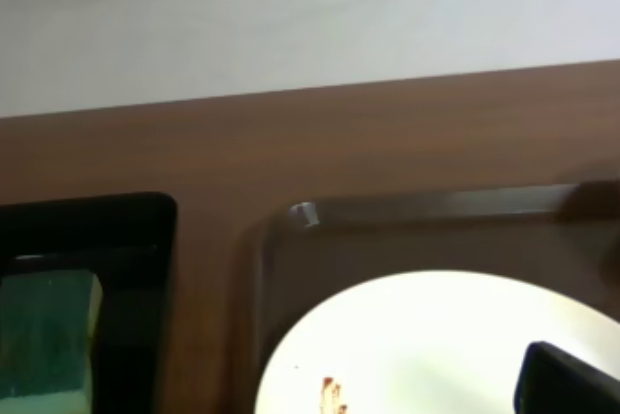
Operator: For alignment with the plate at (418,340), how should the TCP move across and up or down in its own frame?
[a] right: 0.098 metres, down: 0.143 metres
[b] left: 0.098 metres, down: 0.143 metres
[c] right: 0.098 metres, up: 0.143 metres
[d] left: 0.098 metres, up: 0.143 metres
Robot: [a] right: 0.098 metres, down: 0.143 metres
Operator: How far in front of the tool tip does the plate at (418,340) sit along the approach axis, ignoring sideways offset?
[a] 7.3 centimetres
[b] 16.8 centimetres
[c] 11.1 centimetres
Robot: [b] 16.8 centimetres
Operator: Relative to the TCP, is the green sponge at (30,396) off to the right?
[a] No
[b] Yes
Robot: [a] No
